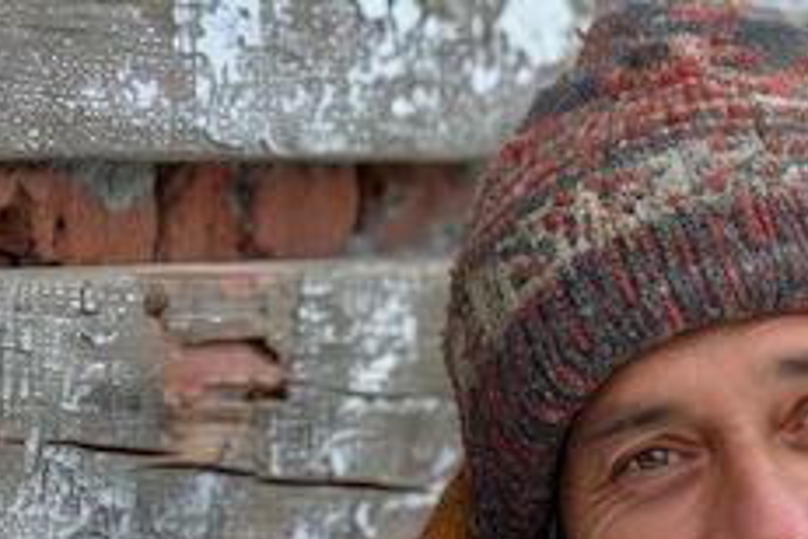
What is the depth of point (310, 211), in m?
5.779
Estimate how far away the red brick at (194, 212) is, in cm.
556.6
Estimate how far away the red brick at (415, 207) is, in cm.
599.9
